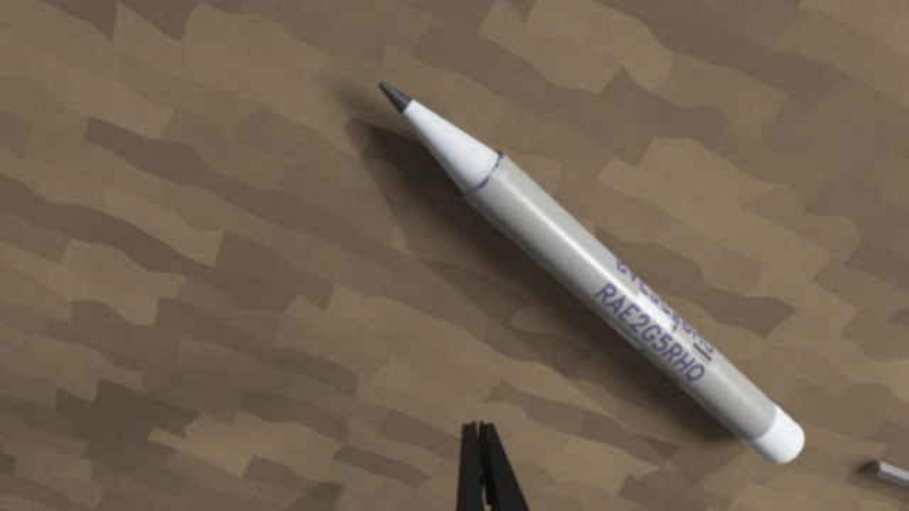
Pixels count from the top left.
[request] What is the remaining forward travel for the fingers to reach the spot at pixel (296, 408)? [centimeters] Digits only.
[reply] 3.9
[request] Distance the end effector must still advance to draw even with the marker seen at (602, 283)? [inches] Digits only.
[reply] 0.4
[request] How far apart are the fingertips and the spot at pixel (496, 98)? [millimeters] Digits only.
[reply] 71
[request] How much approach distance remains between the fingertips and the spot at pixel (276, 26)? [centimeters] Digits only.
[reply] 1.0
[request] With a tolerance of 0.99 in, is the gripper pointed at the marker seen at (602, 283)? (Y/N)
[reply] N.
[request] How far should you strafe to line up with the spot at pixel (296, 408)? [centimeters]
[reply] left: 4.6
